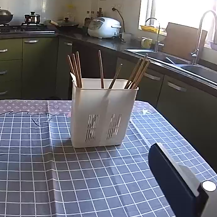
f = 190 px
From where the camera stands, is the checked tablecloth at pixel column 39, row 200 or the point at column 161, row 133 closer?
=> The checked tablecloth at pixel column 39, row 200 is closest.
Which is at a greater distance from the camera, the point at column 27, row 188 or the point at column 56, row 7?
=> I think the point at column 56, row 7.
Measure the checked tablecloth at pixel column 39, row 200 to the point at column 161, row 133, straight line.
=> It comes to 411 mm.
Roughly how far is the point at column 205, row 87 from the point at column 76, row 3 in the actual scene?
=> It comes to 2081 mm.
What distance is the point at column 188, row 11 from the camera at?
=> Its depth is about 1455 mm.
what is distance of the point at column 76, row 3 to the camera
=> Close to 2263 mm.
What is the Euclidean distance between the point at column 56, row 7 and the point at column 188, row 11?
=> That's roughly 1667 mm.
